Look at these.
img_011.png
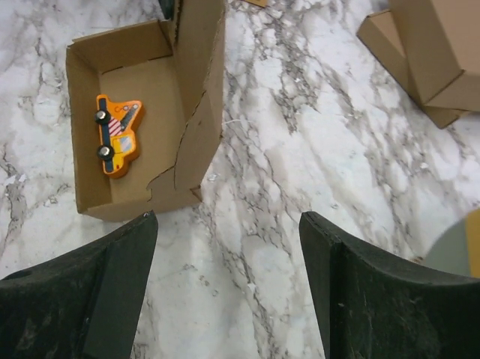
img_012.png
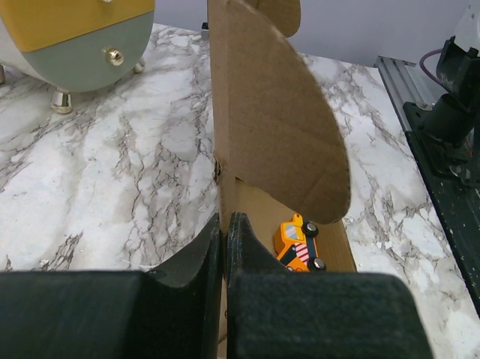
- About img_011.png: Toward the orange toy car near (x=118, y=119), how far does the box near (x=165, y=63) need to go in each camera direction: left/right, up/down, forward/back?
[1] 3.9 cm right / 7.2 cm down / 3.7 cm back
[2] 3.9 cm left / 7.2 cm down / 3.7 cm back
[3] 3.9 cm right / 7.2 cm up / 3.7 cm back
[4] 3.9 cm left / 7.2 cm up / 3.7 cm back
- 2
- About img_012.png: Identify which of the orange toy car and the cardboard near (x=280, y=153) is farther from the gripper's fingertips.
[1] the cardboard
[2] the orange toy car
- 2
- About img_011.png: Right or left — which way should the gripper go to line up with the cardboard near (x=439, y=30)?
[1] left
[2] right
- 2
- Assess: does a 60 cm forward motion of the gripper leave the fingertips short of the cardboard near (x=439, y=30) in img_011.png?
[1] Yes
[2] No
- 2
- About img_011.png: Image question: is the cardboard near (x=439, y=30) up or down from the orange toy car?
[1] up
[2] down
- 1
